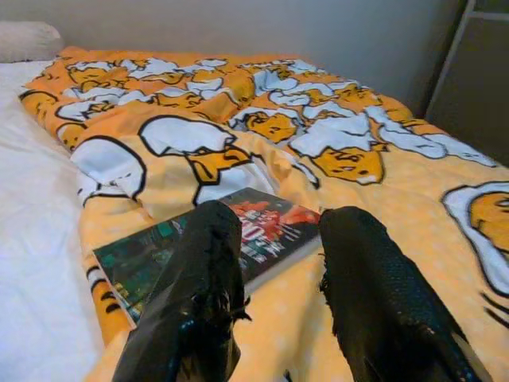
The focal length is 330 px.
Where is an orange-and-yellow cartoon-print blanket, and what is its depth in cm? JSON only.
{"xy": [167, 133], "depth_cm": 46.4}
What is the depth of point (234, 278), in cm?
7.9
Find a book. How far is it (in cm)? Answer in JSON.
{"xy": [280, 228], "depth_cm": 32.8}
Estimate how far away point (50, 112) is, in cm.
58.6
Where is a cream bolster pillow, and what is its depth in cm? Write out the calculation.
Location: (25, 40)
Opposite edges: (31, 21), (31, 60)
Span in pixels = 60 - 21 = 39 px
Real span ~ 13.1 cm
Distance from the camera = focal length * real span / span in pixels = 330 * 13.1 / 39 = 110.8 cm
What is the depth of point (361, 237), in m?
0.08
